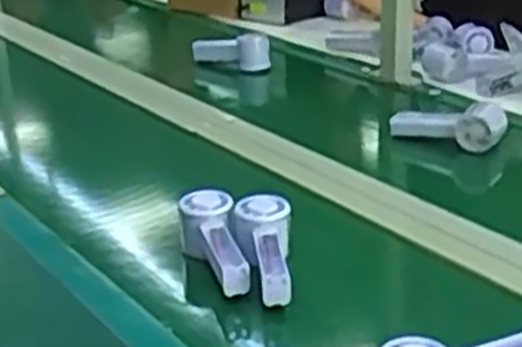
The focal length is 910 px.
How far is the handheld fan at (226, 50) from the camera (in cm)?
160.7
